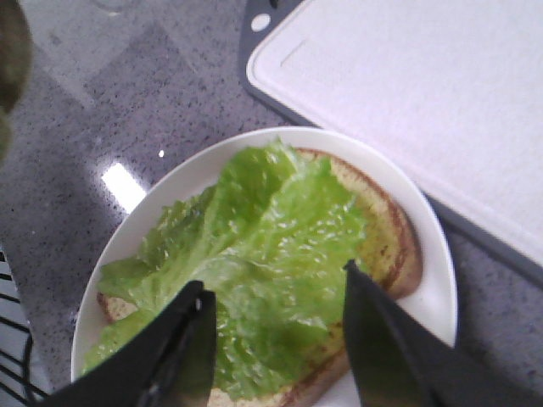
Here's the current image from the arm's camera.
<question>Measured against the sandwich, does the plate at pixel 433,304 sit left or right in the frame? Return JSON.</question>
<answer>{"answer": "right"}</answer>
<question>When the plate at pixel 433,304 is moved to the sandwich, is the motion up or down in the image? Return JSON.</question>
<answer>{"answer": "up"}</answer>
